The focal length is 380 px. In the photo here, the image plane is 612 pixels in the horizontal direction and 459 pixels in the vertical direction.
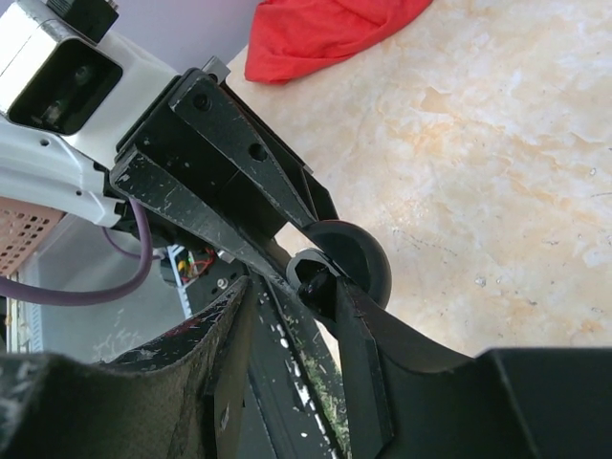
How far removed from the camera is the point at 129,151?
0.554ft

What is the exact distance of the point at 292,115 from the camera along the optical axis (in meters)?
0.514

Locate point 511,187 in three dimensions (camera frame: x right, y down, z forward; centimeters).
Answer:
(18.9, -4.1, 34.4)

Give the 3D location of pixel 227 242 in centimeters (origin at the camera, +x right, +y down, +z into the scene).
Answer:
(-3.8, 0.5, 17.9)

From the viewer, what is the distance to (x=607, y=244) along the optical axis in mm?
295

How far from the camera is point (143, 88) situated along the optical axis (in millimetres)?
174

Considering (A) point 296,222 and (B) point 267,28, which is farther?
(B) point 267,28

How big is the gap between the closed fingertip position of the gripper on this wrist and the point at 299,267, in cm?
1.6

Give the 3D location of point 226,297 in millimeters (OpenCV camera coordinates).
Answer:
(-25, 20, 118)

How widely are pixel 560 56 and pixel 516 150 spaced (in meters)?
0.099

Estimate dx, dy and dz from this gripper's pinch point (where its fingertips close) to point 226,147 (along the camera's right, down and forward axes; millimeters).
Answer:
(-33, -59, 23)

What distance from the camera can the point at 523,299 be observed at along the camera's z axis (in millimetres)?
315

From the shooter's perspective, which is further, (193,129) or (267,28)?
(267,28)

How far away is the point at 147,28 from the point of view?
23.19 inches

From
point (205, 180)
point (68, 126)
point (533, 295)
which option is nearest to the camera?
point (68, 126)

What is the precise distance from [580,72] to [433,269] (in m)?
0.224

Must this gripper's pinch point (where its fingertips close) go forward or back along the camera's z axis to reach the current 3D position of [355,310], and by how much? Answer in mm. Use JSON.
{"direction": "back", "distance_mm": 44}

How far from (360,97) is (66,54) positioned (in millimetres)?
376

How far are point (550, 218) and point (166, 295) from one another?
480mm

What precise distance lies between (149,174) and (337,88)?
371 mm

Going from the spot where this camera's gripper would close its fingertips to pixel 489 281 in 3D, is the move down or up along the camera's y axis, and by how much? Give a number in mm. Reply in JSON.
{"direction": "down", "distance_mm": 24}

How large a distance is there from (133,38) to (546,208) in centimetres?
62.7

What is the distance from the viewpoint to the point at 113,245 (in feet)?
2.111

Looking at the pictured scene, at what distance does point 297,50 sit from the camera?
0.507 m

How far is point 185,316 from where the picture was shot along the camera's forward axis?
0.512 m

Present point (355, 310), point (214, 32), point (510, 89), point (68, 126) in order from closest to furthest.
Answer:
1. point (355, 310)
2. point (68, 126)
3. point (510, 89)
4. point (214, 32)

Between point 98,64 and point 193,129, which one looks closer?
point 98,64
